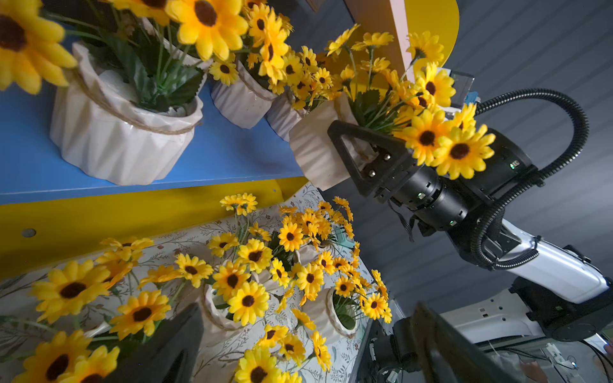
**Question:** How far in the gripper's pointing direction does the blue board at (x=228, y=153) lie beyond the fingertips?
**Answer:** roughly 0.249 metres

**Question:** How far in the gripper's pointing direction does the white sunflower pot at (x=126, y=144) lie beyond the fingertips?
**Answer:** roughly 0.094 metres

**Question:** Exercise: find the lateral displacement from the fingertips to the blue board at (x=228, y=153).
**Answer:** left: 0.116 metres

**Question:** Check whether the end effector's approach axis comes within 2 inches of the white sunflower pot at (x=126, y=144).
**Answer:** nope

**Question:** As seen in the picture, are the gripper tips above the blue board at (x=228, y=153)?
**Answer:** nope

